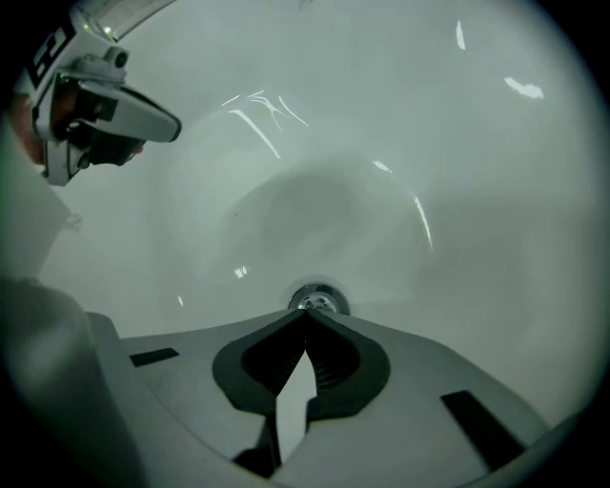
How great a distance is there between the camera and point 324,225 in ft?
0.536

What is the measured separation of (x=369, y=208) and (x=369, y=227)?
0.073ft

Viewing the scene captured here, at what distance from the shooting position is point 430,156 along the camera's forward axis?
0.123 m

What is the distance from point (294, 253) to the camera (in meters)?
0.168

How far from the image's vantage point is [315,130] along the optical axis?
0.590 ft

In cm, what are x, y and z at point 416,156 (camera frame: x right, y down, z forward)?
(13.1, -9.9, 13.2)

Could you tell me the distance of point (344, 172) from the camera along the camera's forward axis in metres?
0.166

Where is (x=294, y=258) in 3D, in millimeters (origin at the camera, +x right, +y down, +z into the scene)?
(-12, 22, 166)

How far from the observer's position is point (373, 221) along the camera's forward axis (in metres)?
0.149

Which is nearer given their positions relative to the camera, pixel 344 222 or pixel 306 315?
pixel 306 315

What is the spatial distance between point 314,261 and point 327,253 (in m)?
0.018

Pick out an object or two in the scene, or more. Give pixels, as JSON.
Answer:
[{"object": "drain stopper", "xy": [315, 299]}]

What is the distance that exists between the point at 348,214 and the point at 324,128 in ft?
0.446

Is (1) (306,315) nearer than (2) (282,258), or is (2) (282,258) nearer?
(1) (306,315)

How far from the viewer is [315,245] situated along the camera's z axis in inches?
6.41

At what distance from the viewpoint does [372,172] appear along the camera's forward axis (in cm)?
15.7

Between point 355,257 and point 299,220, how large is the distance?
76 millimetres
